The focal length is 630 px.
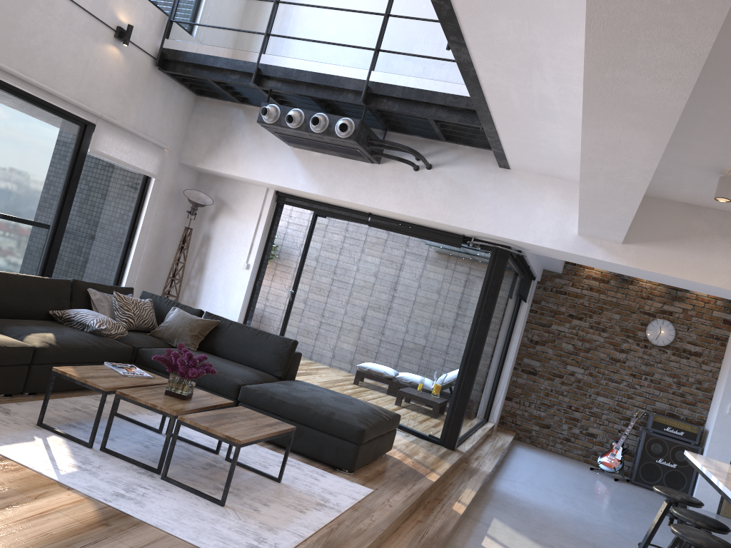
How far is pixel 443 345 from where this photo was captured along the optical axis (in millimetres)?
6378

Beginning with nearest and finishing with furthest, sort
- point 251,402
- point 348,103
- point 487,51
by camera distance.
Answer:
1. point 487,51
2. point 251,402
3. point 348,103

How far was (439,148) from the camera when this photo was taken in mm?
5916

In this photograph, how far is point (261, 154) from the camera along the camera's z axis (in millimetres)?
6503

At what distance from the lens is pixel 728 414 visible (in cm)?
771

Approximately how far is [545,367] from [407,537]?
18.3 ft

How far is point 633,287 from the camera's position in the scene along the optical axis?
28.3ft

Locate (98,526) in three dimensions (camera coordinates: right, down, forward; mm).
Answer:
(-1127, 1026, 2669)

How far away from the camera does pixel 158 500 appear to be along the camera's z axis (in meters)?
3.08

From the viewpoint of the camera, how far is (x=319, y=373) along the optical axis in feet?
23.6

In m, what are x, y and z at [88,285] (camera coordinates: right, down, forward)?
(-2.37, 0.01, 5.42)

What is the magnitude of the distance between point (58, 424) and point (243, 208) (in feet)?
12.0

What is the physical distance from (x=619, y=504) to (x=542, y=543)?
8.07 feet

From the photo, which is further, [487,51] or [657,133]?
[487,51]

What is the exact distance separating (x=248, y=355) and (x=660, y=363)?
5781 millimetres

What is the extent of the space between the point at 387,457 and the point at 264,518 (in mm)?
2062

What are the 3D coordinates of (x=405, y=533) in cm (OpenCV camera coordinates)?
(25, 153, 387)

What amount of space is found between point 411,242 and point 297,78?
2.12 metres

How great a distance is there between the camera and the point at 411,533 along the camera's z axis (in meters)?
3.89

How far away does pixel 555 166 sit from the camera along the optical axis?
521cm

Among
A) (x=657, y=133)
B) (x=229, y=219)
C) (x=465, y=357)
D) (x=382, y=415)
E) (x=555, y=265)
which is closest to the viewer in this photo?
(x=657, y=133)

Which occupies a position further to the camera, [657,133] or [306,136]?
[306,136]

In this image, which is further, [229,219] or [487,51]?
[229,219]
